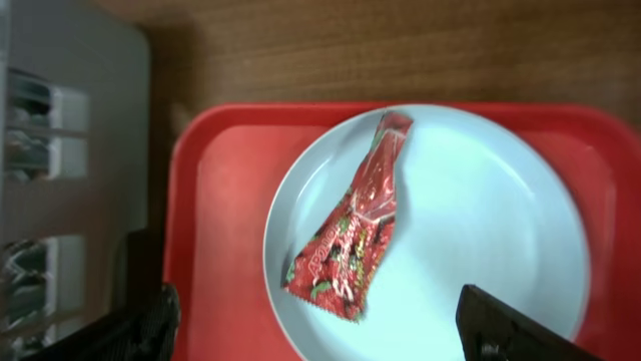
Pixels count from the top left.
Measure the sideways offset of the plate at (x=488, y=231) from the jaws. Reply in plain English. About 10.4 cm right.
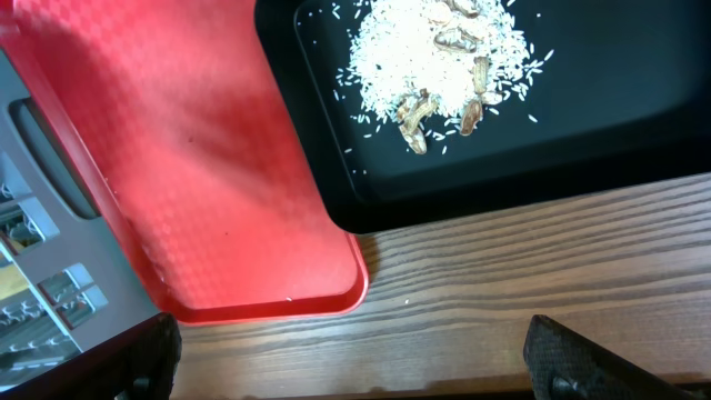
Measure the sideways offset of the black tray at (x=618, y=103) from the jaws. Reply in plain English. About 16.8 cm right.
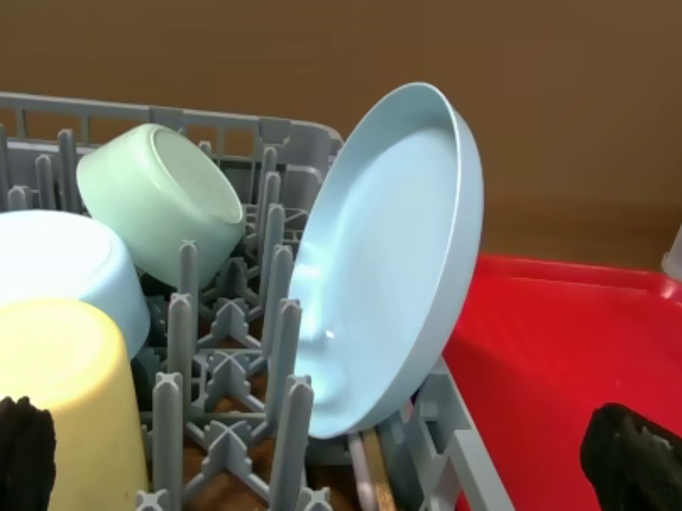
Measure the sideways offset of the yellow cup at (x=41, y=349) from the jaws. Reply in plain English. About 9.3 cm left.
